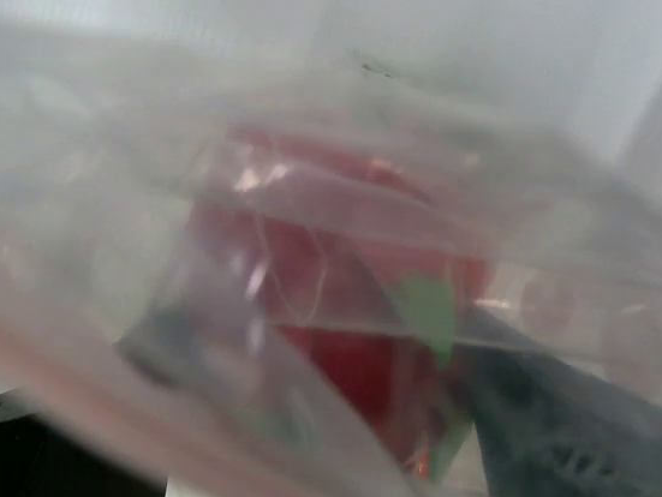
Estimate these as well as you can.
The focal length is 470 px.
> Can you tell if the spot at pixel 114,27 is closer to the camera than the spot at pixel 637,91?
No.
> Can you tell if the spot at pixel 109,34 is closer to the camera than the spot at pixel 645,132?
No.
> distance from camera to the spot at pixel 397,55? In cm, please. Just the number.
20
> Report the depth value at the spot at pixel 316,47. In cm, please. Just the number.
21
